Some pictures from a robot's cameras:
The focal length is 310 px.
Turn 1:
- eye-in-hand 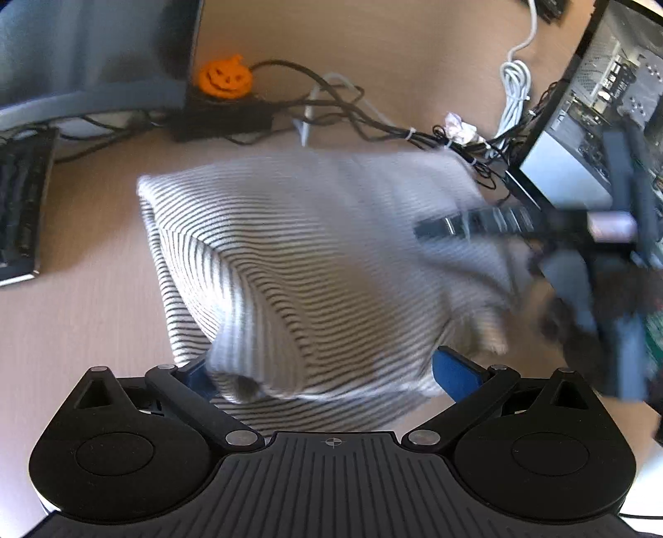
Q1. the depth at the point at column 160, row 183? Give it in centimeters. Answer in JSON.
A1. {"value_cm": 17.2}

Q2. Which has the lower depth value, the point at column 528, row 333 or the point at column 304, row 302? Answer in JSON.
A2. {"value": "point at column 304, row 302"}

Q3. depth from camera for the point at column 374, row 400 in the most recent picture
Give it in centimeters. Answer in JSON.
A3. {"value_cm": 14.9}

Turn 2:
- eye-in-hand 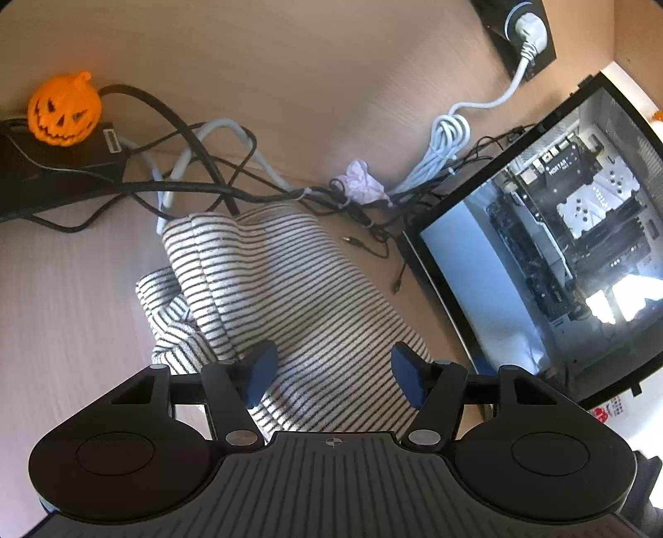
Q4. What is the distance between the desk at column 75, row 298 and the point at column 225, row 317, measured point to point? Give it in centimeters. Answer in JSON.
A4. {"value_cm": 10.4}

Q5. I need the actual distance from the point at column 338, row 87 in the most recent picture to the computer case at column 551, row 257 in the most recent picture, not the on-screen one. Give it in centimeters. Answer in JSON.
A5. {"value_cm": 34.9}

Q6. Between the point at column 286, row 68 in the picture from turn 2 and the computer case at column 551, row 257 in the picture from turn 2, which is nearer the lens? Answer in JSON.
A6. {"value": "point at column 286, row 68 in the picture from turn 2"}

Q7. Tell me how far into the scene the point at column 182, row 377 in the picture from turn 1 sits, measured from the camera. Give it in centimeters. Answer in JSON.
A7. {"value_cm": 9.2}

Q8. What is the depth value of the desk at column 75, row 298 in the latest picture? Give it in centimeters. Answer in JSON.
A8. {"value_cm": 13.9}

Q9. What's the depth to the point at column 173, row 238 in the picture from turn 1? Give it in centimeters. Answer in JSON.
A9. {"value_cm": 14.9}

